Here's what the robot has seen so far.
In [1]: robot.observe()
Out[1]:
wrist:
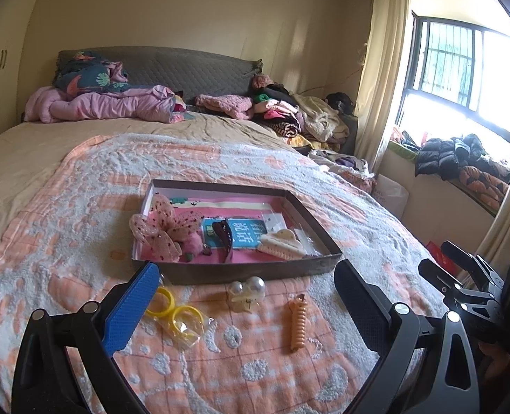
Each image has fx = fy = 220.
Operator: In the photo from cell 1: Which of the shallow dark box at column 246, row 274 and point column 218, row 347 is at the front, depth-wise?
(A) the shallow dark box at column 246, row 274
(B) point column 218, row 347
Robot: (B)
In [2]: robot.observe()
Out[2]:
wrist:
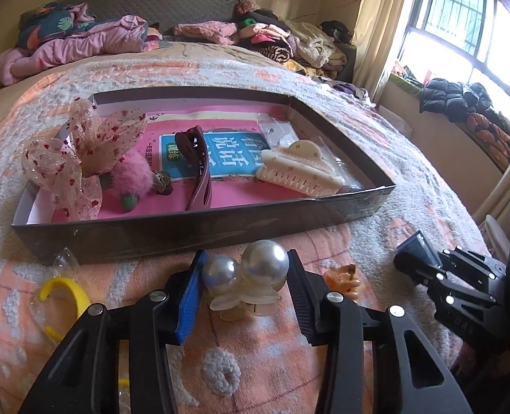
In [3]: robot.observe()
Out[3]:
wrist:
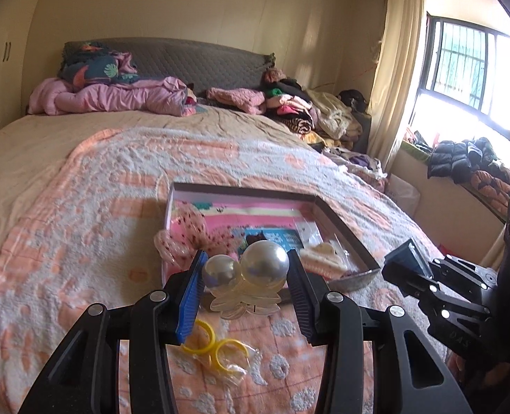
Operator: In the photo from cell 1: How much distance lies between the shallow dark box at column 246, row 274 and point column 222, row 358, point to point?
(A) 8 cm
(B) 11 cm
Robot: (B)
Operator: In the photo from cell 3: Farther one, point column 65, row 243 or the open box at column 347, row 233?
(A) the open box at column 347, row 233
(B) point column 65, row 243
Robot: (A)
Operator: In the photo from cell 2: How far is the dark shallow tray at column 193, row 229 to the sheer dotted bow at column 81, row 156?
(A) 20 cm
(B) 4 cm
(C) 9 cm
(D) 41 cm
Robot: (C)
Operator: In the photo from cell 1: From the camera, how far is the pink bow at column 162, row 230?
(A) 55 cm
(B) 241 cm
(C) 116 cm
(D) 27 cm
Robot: (D)
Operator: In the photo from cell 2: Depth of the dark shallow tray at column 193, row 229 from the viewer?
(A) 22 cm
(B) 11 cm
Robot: (B)
